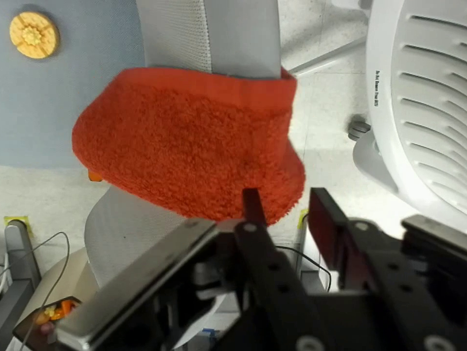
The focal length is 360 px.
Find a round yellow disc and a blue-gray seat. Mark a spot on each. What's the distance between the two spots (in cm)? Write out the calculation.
Round yellow disc: pixel (34, 35), depth ≈ 58.9 cm
Blue-gray seat: pixel (3, 117), depth ≈ 66.7 cm
Offset across the image ≈ 15.8 cm
Depth offset = 66.7 - 58.9 = 7.8 cm
Total distance = √(offset across the image² + depth offset²) = √(15.8² + 7.8²) = 17.6 cm
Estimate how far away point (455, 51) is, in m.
0.412
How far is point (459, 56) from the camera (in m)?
0.405
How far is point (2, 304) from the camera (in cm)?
120.6
